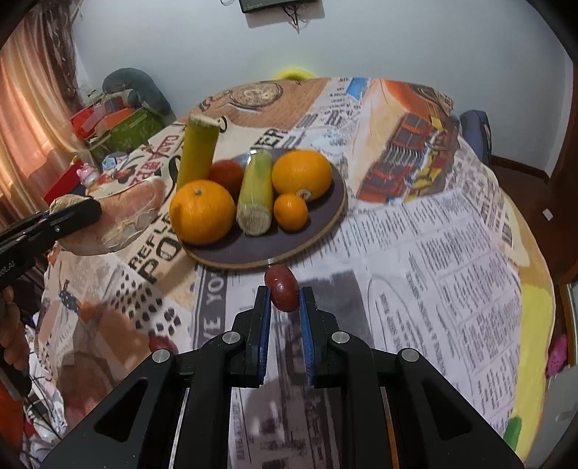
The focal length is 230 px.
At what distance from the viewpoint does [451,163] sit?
25.5cm

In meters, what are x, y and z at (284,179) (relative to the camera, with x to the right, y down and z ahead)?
(-0.004, -0.055, 0.220)

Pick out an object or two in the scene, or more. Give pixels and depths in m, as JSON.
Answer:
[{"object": "small tangerine", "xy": [291, 211], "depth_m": 0.204}, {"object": "small dark red jujube", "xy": [283, 290], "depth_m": 0.115}, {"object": "newspaper-print tablecloth", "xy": [454, 271], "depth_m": 0.164}, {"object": "reddish fruit", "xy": [226, 174], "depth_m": 0.248}, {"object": "plate", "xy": [325, 220], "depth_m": 0.207}]

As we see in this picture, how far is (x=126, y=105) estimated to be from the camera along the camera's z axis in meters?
1.05

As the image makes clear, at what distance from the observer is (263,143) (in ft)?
1.19

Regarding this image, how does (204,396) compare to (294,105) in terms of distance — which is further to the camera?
(294,105)

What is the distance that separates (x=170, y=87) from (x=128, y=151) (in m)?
0.52

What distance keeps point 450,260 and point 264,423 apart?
0.21 metres

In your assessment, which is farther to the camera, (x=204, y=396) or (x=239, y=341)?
(x=239, y=341)

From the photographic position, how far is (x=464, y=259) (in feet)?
0.55

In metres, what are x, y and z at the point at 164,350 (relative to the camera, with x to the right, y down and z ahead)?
(-0.044, 0.041, 0.064)

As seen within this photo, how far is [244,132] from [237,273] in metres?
0.31

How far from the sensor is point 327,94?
444 mm

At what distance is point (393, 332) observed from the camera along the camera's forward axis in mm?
147

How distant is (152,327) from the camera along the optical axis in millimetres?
170

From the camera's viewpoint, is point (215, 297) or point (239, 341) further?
point (215, 297)

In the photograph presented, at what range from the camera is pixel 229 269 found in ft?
0.62

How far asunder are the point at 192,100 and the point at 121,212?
150.3 cm
